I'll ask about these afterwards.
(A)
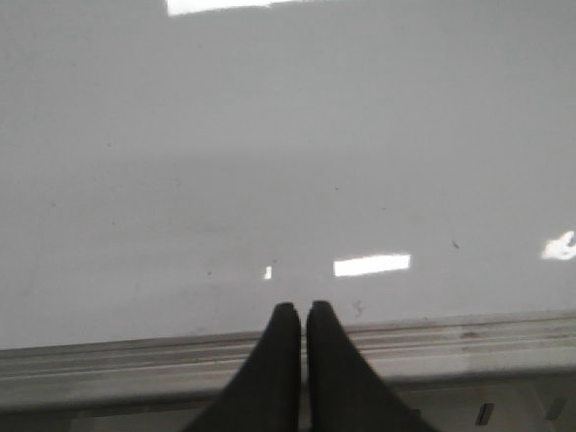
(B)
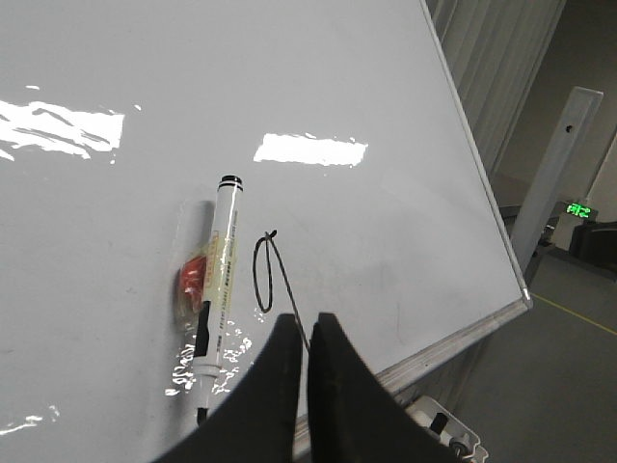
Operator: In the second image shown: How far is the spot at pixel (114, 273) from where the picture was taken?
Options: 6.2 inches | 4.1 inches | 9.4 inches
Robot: 9.4 inches
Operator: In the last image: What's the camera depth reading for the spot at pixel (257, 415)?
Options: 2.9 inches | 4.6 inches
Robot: 2.9 inches
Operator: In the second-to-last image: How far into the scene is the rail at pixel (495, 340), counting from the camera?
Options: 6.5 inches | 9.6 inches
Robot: 6.5 inches
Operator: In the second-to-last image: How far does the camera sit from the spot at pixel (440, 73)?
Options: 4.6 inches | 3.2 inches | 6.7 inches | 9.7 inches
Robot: 6.7 inches
